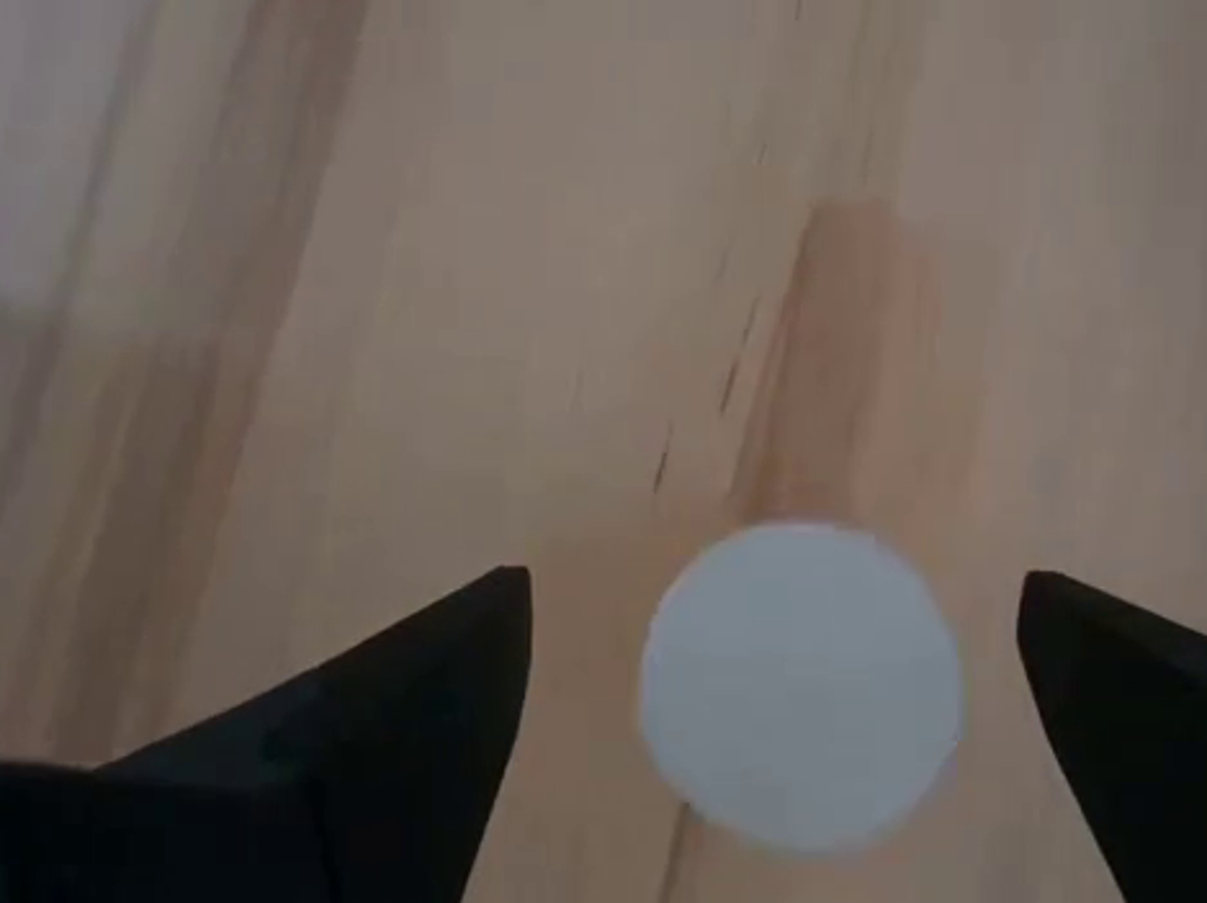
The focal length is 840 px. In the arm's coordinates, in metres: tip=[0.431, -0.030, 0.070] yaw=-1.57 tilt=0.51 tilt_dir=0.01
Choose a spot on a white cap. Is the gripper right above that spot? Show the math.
White cap: at (804, 683)
Where the gripper would land: (792, 615)
Offset right in the image ≈ 0.001 m
Offset up in the image ≈ -0.008 m
Image right, in the arm's axes = (cos(yaw), sin(yaw)) = (cos(-1.57), sin(-1.57)) = (0.001, -1.000)
Image up, in the arm's axes = (-sin(yaw), cos(yaw)) = (1.000, 0.001)
Move = offset right × image right + offset up × image up = 0.001 × (0.001, -1.000) + (-0.008) × (1.000, 0.001) = (-0.008, -0.001) m
Target = tip + move = (0.431, -0.030) + (-0.008, -0.001) = (0.423, -0.031) m
Length of the move = √((-0.008)² + (-0.001)²) = 0.008 m
Lined up (within 0.02 m)? 0.008 < 0.02, so yes
